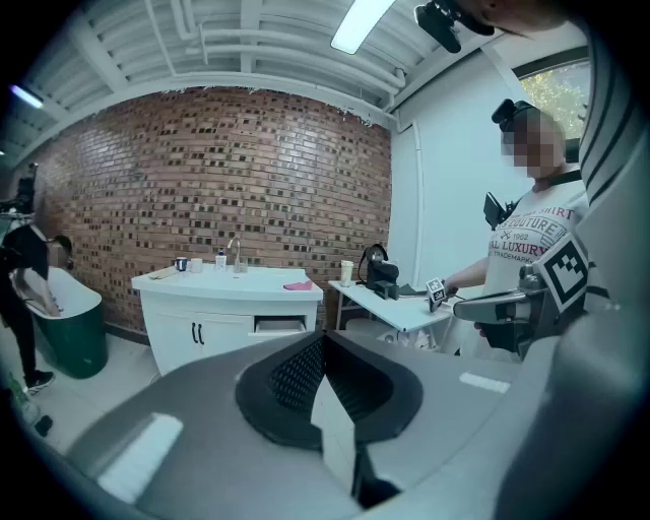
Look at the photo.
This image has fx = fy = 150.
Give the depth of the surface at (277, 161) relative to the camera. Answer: 1092 mm
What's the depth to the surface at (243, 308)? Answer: 686 mm
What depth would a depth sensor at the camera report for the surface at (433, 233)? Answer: 1064 mm
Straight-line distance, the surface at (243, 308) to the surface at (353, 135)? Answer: 1758 mm
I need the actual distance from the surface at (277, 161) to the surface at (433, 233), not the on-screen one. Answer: 1369 mm
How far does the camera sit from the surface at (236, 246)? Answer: 1061 mm
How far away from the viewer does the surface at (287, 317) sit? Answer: 868 mm
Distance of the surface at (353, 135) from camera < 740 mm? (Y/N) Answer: N
